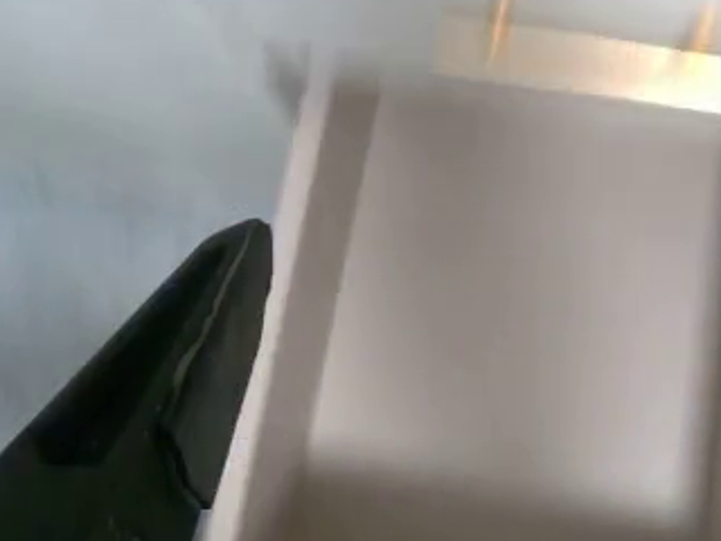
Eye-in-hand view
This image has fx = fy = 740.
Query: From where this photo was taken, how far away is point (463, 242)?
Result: Approximately 0.635 metres.
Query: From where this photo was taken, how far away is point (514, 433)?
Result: Approximately 0.601 metres.
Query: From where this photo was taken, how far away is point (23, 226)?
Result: Approximately 1.088 metres.
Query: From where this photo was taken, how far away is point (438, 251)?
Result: Approximately 0.637 metres.
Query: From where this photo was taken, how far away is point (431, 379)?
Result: Approximately 0.624 metres.
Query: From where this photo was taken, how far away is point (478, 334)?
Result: Approximately 0.624 metres.
